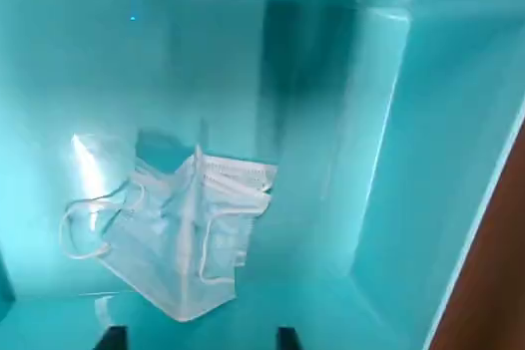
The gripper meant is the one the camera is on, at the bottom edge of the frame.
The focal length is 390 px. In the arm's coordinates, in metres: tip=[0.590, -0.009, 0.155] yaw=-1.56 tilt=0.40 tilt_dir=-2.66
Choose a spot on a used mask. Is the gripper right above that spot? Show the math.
Used mask: at (188, 226)
Where the gripper would land: (181, 215)
Gap right in the picture: about 0.003 m
Gap up in the picture: about -0.006 m
Picture right, in the arm's axes = (cos(yaw), sin(yaw)) = (cos(-1.56), sin(-1.56)) = (0.011, -1.000)
Picture up, in the arm's axes = (-sin(yaw), cos(yaw)) = (1.000, 0.011)
Move = gap right * picture right + gap up * picture up = 0.003 * (0.011, -1.000) + (-0.006) * (1.000, 0.011) = (-0.006, -0.003) m
Target = tip + move = (0.590, -0.009) + (-0.006, -0.003) = (0.584, -0.012) m
Distance to move = sqrt((-0.006)^2 + (-0.003)^2) = 0.007 m
Lined up (within 0.02 m)? 0.007 < 0.02, so yes
